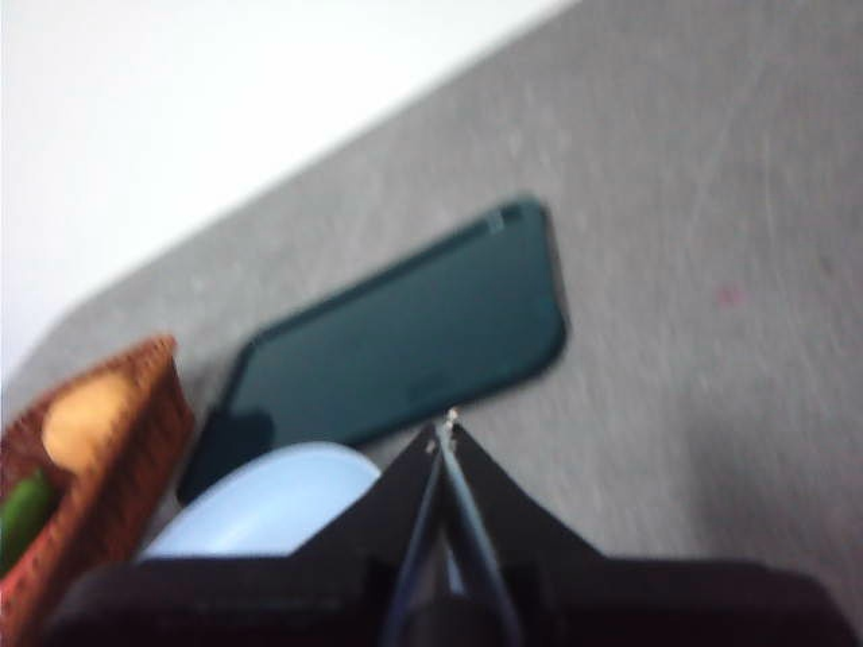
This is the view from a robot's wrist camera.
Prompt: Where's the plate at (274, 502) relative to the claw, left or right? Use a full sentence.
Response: Horizontally, the plate at (274, 502) is offset from the gripper to the left.

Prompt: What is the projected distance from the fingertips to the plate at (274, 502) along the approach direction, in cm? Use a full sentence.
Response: The remaining forward travel before the fingers are even with the plate at (274, 502) is 16.4 centimeters.

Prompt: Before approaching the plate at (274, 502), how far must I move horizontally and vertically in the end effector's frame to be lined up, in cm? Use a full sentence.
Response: The in-plane displacement from the gripper axis to the plate at (274, 502) amounts to 9.0 centimeters to the left and 13.5 centimeters down.

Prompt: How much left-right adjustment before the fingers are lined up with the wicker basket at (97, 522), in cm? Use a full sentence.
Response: Measured sideways from the fingers, the position of the wicker basket at (97, 522) is 19.8 centimeters to the left.

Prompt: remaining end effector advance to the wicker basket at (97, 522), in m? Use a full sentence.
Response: The axial distance from the jaws to the wicker basket at (97, 522) is 0.180 meters.

